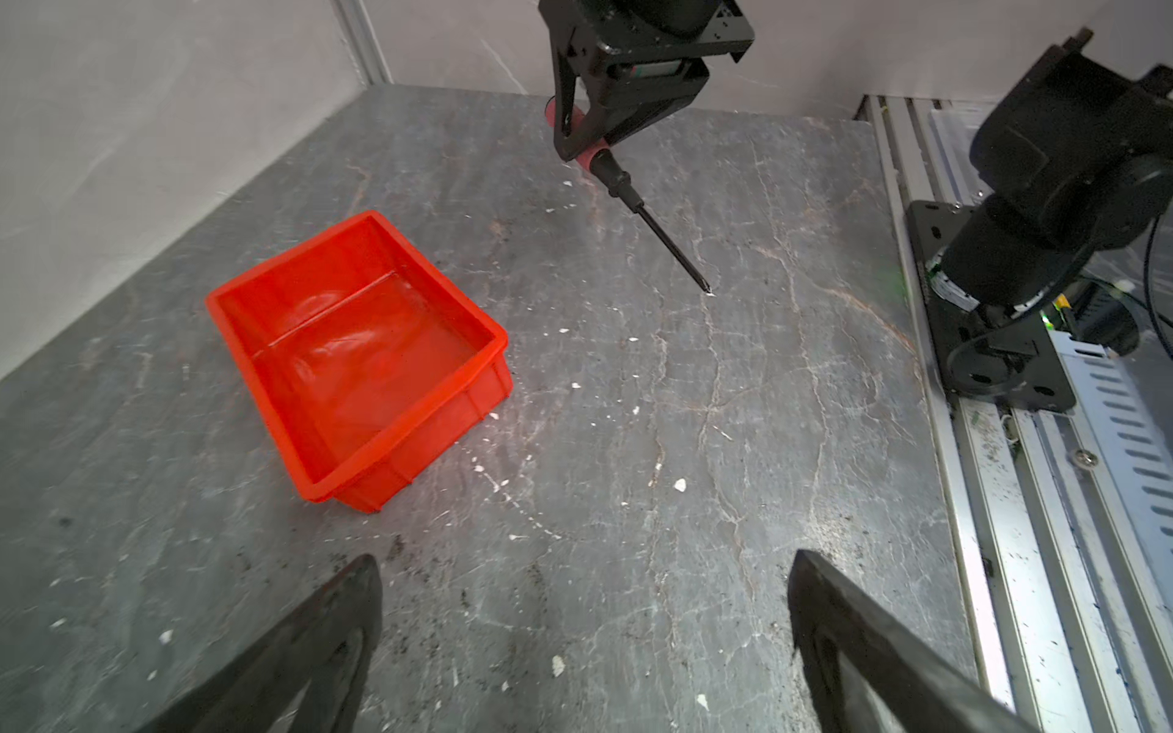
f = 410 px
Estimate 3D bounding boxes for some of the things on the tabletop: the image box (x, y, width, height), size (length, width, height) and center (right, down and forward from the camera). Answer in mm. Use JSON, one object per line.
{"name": "red plastic bin", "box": [206, 211, 307, 301], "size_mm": [204, 137, 63], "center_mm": [-159, -13, 301]}

